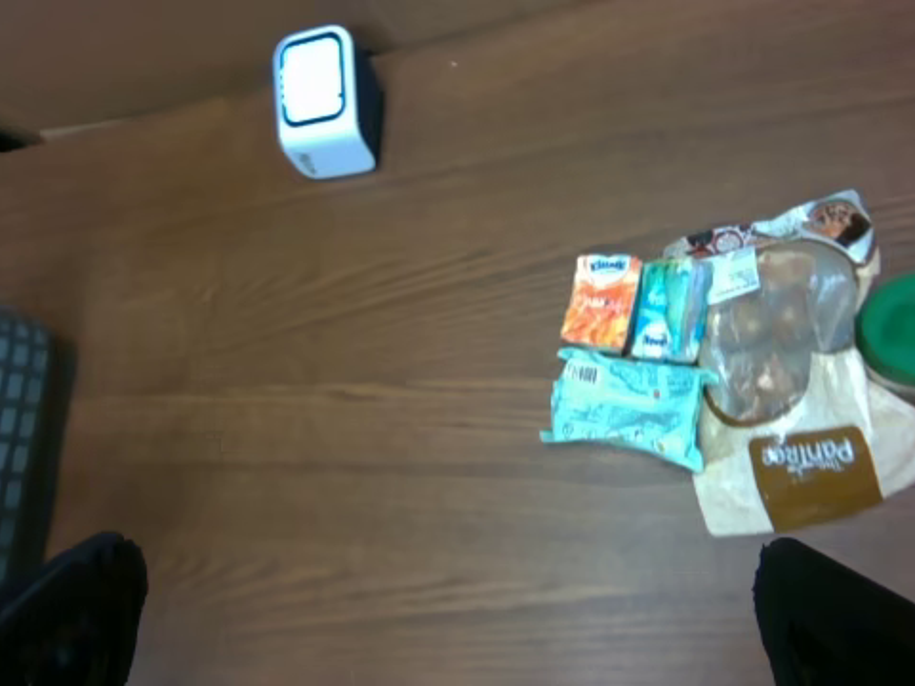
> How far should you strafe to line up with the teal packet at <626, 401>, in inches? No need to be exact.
right: 5in
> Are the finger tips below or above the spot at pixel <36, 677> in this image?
above
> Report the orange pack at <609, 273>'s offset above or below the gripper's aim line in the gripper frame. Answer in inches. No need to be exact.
down: 3in
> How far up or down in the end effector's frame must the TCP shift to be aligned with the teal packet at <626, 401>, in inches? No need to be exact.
down: 6in
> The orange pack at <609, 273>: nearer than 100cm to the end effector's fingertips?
yes
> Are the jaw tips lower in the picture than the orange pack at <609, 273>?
yes
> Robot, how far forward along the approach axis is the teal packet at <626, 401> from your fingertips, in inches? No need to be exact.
13in
